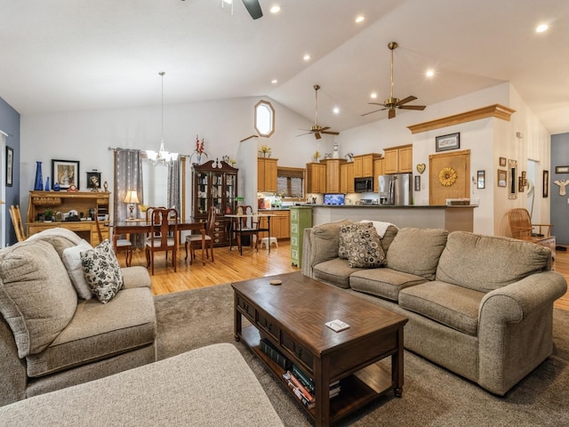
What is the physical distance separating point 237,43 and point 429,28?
2.98 metres

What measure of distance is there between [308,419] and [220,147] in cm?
678

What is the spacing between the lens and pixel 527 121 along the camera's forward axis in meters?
6.01

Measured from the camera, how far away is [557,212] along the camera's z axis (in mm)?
7164

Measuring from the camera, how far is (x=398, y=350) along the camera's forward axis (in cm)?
164

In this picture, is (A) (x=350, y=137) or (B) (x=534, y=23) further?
(A) (x=350, y=137)

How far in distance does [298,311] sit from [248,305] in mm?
508

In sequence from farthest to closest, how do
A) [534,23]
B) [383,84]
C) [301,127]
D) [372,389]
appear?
[301,127] → [383,84] → [534,23] → [372,389]

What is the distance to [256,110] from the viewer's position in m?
7.95

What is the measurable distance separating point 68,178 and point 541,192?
10646 millimetres

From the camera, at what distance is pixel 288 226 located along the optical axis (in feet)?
26.9

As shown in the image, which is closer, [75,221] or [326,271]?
[326,271]

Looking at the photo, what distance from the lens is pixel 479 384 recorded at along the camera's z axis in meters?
1.74

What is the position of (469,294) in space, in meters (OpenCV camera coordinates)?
(1.34, 0.59, 2.10)

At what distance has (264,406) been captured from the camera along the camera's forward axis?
2.95 ft

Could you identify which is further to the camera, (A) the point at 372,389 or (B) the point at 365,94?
(B) the point at 365,94

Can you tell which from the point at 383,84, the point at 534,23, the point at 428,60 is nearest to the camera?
the point at 534,23

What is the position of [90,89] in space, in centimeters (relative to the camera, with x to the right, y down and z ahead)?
(-319, -204, 475)

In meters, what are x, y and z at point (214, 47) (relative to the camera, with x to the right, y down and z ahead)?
(-1.01, -2.39, 4.17)

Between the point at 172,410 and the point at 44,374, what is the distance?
1.05 metres

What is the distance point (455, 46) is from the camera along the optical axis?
4.72m

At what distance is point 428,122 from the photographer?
234 inches

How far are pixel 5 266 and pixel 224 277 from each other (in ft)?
10.0
